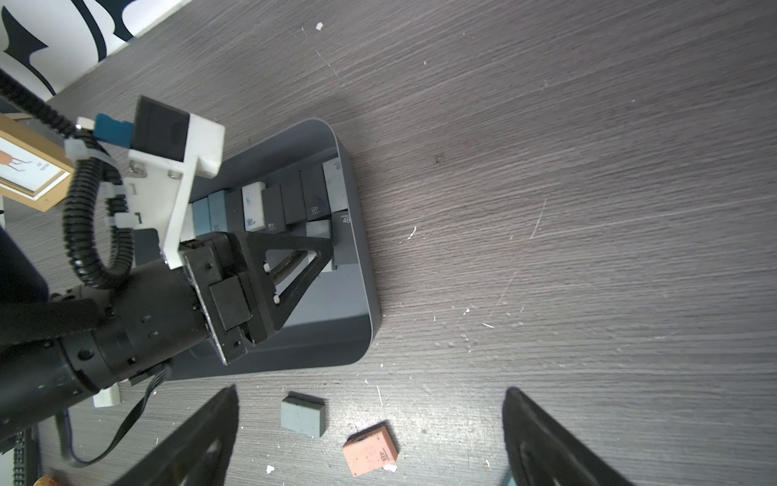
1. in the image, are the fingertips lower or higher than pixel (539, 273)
Lower.
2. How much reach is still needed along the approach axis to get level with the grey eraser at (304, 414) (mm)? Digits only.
104
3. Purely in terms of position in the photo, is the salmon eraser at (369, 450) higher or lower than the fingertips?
Lower.
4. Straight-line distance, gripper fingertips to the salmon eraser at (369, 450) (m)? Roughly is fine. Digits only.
0.18
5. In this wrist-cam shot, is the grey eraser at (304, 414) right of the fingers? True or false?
False.
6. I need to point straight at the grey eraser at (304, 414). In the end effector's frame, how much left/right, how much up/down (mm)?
71 left; 166 down
